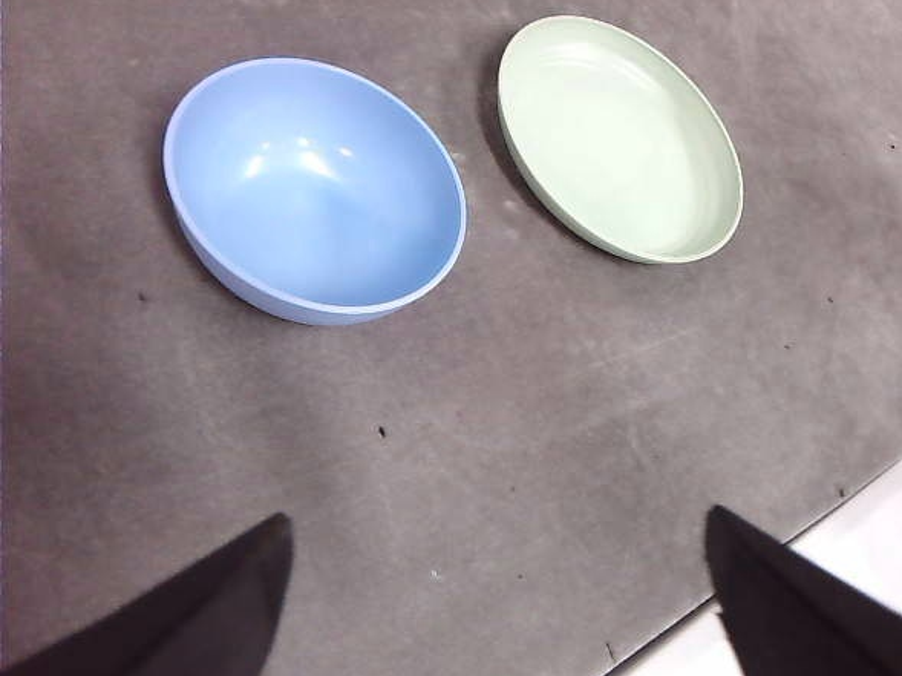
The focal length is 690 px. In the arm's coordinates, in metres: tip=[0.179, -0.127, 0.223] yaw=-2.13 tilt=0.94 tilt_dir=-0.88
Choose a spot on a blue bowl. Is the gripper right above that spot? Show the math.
Blue bowl: at (317, 200)
Where the gripper would land: (305, 661)
Offset right in the image ≈ -0.027 m
Offset up in the image ≈ 0.220 m
Image right, in the arm's axes = (cos(yaw), sin(yaw)) = (cos(-2.13), sin(-2.13)) = (-0.531, -0.848)
Image up, in the arm's axes = (-sin(yaw), cos(yaw)) = (0.848, -0.531)
Move = offset right × image right + offset up × image up = -0.027 × (-0.531, -0.848) + 0.220 × (0.848, -0.531) = (0.201, -0.094) m
Target = tip + move = (0.179, -0.127) + (0.201, -0.094) = (0.380, -0.221) m
Length of the move = √(0.201² + (-0.094)²) = 0.222 m
Lined up (within 0.02 m)? 0.222 ≥ 0.02, so no
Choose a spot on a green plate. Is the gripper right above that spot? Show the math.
Green plate: at (617, 140)
Where the gripper would land: (305, 661)
Offset right in the image ≈ 0.173 m
Offset up in the image ≈ 0.356 m
Image right, in the arm's axes = (cos(yaw), sin(yaw)) = (cos(-2.13), sin(-2.13)) = (-0.531, -0.848)
Image up, in the arm's axes = (-sin(yaw), cos(yaw)) = (0.848, -0.531)
Move = offset right × image right + offset up × image up = 0.173 × (-0.531, -0.848) + 0.356 × (0.848, -0.531) = (0.210, -0.336) m
Target = tip + move = (0.179, -0.127) + (0.210, -0.336) = (0.389, -0.463) m
Length of the move = √(0.210² + (-0.336)²) = 0.396 m
Lined up (within 0.02 m)? 0.396 ≥ 0.02, so no
